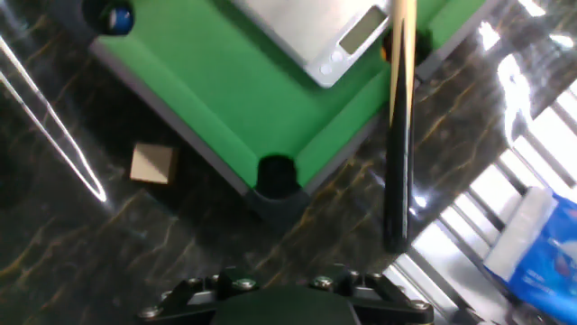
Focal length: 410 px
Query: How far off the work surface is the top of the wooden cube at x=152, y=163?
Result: 25 millimetres
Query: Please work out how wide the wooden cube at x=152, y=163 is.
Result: 33 millimetres
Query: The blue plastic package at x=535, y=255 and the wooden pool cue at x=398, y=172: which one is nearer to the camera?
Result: the wooden pool cue
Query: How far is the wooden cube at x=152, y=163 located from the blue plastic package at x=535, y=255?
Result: 336 millimetres
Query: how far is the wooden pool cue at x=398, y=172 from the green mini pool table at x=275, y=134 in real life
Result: 98 millimetres
